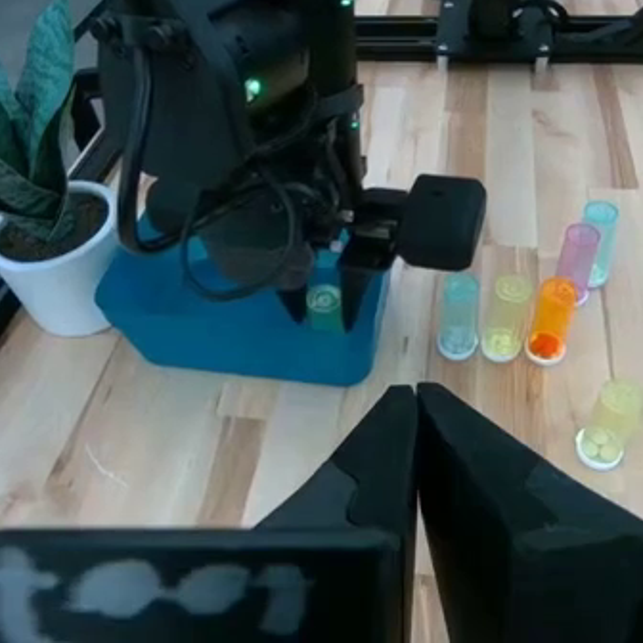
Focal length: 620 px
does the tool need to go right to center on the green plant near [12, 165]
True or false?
false
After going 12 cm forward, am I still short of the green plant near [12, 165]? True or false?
true
